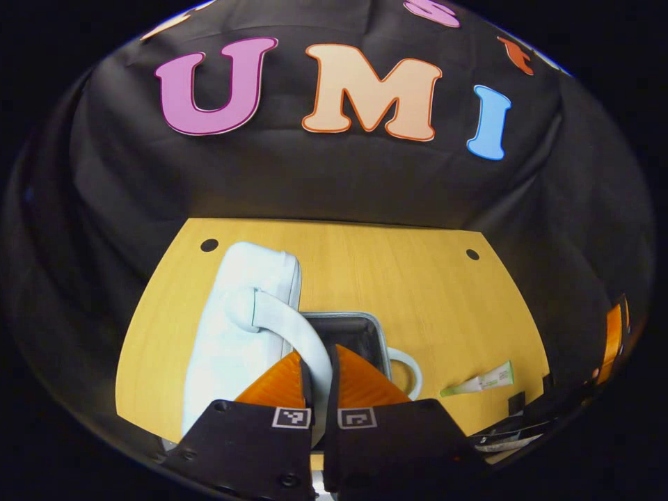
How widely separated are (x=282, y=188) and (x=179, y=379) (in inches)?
22.83

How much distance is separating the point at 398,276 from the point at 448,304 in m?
0.159

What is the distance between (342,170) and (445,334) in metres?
0.524

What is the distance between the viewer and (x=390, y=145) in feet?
1.626

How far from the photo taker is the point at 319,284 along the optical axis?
20.14 inches

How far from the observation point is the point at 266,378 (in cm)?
9.4

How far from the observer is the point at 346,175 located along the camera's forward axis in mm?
557

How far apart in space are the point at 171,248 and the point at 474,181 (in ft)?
3.167

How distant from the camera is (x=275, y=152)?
0.483 m

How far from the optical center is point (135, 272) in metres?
0.677

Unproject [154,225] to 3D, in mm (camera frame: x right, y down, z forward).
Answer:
(-647, -108, 609)

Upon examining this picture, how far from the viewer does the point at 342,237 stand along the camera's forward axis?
2.103 feet

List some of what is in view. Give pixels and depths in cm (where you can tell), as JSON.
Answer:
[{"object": "wooden table", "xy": [367, 277], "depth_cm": 54.1}, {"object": "suitcase lid", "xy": [242, 319]}]

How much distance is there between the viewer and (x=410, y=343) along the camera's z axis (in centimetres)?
41.6

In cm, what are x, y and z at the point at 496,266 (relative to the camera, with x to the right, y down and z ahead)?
(57.4, 5.7, 63.3)

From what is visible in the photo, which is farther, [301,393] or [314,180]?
[314,180]

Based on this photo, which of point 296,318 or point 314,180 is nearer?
point 296,318

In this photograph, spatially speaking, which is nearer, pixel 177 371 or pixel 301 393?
pixel 301 393
